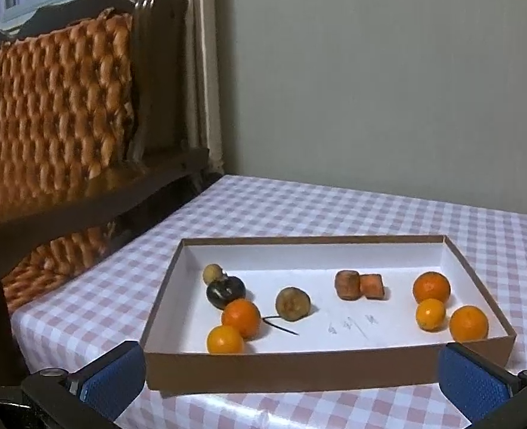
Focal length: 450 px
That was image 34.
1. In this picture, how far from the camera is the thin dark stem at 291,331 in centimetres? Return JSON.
{"answer_cm": 43.4}
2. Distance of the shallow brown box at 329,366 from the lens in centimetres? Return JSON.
{"answer_cm": 34.5}
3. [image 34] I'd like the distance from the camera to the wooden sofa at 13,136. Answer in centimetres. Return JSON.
{"answer_cm": 92.9}
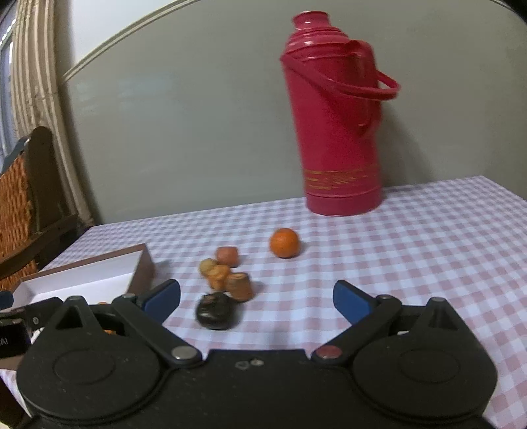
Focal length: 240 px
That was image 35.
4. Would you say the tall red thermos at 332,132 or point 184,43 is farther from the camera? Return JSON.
{"answer": "point 184,43"}
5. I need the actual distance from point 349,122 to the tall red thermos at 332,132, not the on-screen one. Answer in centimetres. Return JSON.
{"answer_cm": 3.2}
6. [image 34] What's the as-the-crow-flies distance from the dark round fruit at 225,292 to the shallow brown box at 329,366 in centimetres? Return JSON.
{"answer_cm": 16.0}
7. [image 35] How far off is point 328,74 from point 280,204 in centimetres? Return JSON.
{"answer_cm": 28.1}
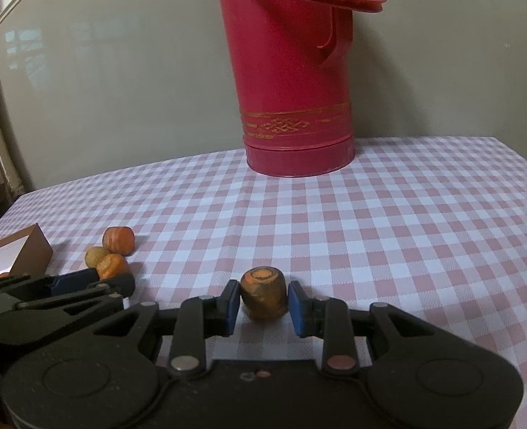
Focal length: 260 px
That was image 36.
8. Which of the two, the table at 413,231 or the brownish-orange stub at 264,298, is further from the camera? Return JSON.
{"answer": "table"}
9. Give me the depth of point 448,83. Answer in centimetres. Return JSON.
{"answer_cm": 33.5}
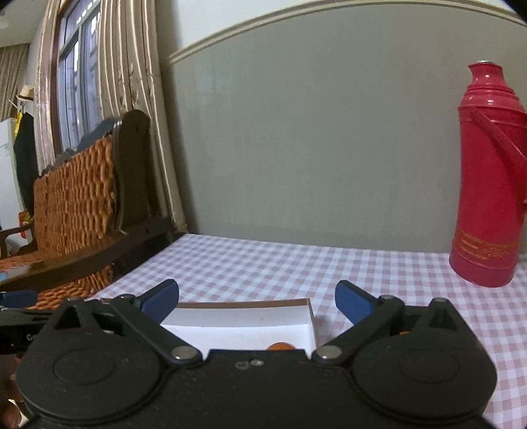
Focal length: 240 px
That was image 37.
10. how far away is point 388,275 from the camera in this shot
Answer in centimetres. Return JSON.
{"answer_cm": 38.0}
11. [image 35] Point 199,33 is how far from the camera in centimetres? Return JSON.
{"answer_cm": 44.1}
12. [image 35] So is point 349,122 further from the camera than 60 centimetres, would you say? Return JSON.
{"answer": false}
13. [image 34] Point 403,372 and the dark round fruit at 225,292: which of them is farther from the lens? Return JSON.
{"answer": "dark round fruit at 225,292"}
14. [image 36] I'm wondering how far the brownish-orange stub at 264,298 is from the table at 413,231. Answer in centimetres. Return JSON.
{"answer_cm": 14.9}
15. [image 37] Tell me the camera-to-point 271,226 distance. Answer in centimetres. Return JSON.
{"answer_cm": 62.1}
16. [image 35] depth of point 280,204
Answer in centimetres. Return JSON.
{"answer_cm": 51.5}
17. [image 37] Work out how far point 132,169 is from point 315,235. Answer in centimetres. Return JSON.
{"answer_cm": 53.0}
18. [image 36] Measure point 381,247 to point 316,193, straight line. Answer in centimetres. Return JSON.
{"answer_cm": 10.1}
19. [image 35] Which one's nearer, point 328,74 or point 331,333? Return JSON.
{"answer": "point 331,333"}
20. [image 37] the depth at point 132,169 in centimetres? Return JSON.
{"answer_cm": 62.8}
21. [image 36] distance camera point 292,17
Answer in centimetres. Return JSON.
{"answer_cm": 21.1}
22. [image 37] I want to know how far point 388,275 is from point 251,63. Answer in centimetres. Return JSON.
{"answer_cm": 54.9}
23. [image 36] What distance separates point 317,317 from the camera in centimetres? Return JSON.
{"answer_cm": 9.5}
